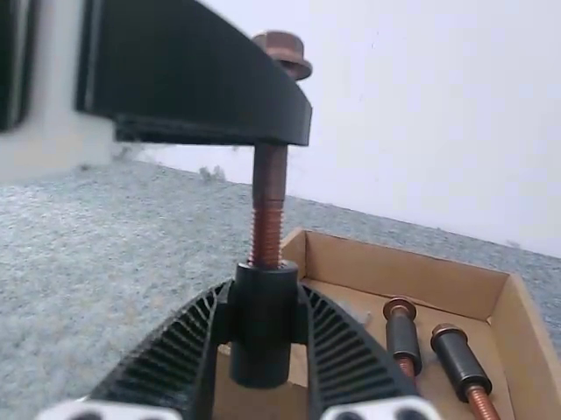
Is distance camera to the black sleeve near (x=262, y=319) smaller than 7 in? Return JSON.
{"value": true}

Between the spot at (x=64, y=266) and the black sleeve near (x=262, y=319), what's the distance? Give it in inches. No need to be exact. Return JSON.
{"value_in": 11}

Tell me if the spot at (x=124, y=395) is nearer to the camera than 7 in. Return JSON.
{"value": true}

Say which is nearer to the lens: the spot at (x=174, y=381) or the spot at (x=432, y=222). Return JSON.
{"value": "spot at (x=174, y=381)"}

Estimate the distance between the camera and the spot at (x=560, y=227). Give it in inches. No need to be exact. Return JSON.
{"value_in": 15}

How far does the spot at (x=64, y=266) lie from the point of view of this shot? Give it in inches. No need to be exact. Return JSON.
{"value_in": 13}

